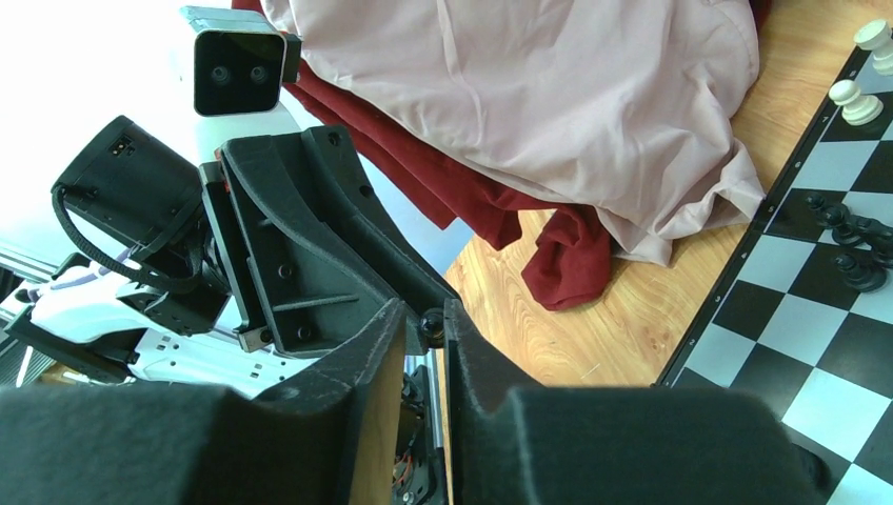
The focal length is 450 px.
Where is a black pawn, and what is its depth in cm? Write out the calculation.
Location: (864, 274)
Endpoints: (837, 265), (884, 284)
Size in the image = √((884 - 837)² + (284 - 265)²) = 51 px
True size ≈ 2.3 cm
Distance from the camera = focal length · true size / size in the image = 450 · 2.3 / 51 = 20.3 cm
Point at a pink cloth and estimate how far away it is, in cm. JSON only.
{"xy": [575, 97], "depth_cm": 36.2}
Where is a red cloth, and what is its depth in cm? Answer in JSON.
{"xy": [566, 274], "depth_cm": 42.2}
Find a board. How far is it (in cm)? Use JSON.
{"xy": [789, 336], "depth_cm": 23.8}
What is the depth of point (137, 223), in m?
0.25
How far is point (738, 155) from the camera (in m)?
0.31
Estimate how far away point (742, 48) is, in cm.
35.9
